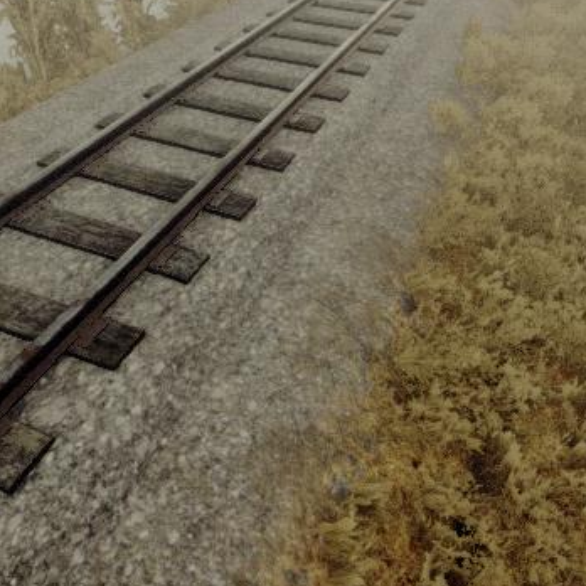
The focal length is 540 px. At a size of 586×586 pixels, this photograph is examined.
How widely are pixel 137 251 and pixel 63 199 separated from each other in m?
1.52

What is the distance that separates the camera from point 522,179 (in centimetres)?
662

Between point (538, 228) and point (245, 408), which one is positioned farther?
point (538, 228)

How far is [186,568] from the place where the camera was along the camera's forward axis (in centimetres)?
310

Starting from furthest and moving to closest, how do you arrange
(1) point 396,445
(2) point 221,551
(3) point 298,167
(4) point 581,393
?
1. (3) point 298,167
2. (4) point 581,393
3. (1) point 396,445
4. (2) point 221,551

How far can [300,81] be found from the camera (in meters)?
7.56

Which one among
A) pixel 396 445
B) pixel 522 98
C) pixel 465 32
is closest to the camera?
pixel 396 445

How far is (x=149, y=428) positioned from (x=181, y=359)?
577 millimetres

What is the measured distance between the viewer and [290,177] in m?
5.81

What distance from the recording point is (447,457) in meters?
4.22

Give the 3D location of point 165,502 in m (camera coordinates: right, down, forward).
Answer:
(-0.78, 1.28, 3.37)

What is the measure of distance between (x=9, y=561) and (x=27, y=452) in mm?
617

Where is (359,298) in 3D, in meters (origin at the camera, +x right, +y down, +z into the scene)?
(0.58, 0.04, 4.72)

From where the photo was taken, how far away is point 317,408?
391 cm

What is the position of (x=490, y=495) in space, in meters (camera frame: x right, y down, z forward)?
(1.46, 1.49, 4.03)

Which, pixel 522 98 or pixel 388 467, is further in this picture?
pixel 522 98

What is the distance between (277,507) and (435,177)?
14.2ft

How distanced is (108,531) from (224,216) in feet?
9.77

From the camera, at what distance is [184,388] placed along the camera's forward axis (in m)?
3.93

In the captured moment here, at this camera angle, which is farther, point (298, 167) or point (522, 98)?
point (522, 98)

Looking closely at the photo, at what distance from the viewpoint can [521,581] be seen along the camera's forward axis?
3.35 m

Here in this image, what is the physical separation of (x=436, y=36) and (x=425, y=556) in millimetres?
9018

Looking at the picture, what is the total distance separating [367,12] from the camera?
397 inches
